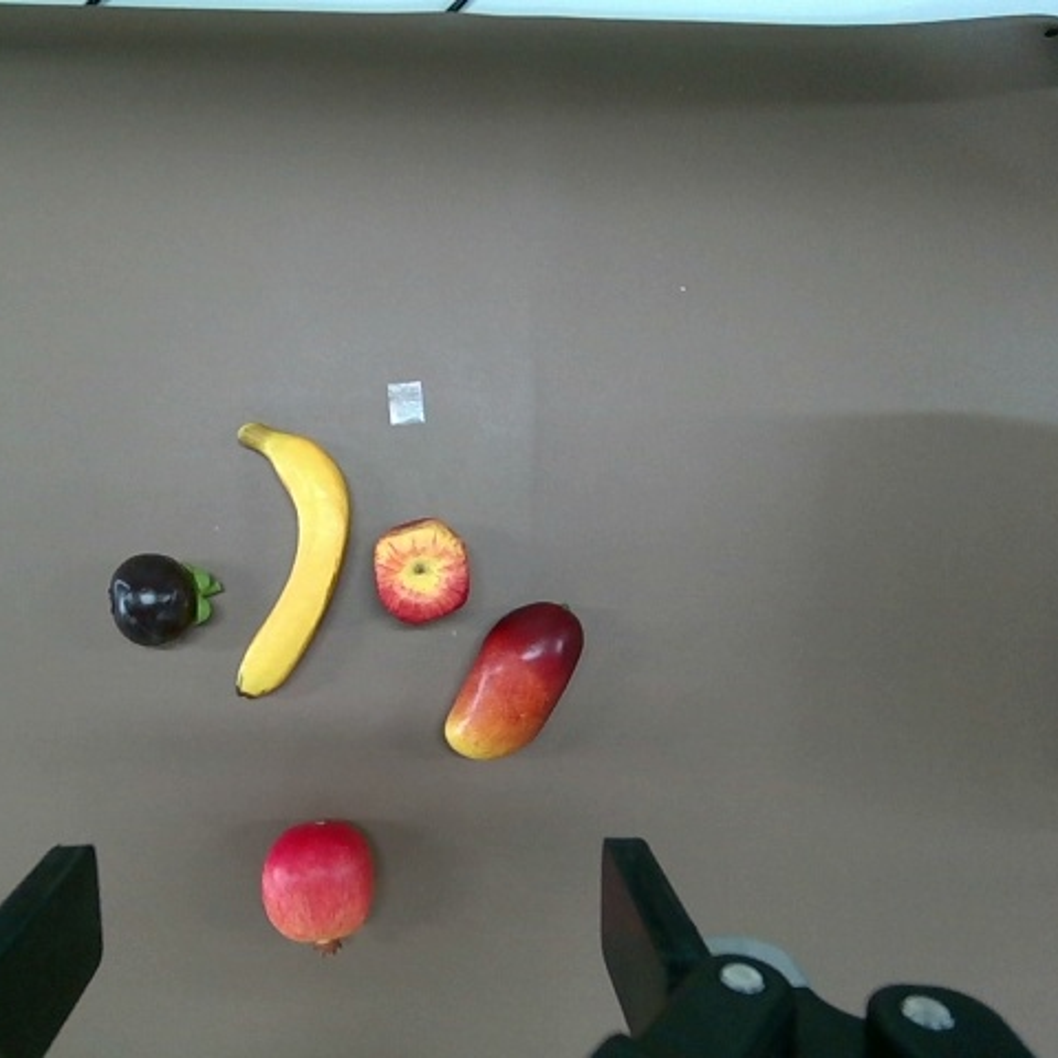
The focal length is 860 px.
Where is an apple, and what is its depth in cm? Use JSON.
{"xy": [419, 556], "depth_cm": 55.5}
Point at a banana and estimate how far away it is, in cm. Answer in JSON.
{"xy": [303, 463], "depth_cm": 58.7}
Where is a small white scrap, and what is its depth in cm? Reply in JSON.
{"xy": [406, 395], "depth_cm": 61.2}
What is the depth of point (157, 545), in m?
0.61
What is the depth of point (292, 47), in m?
0.60
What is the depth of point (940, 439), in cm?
61.4
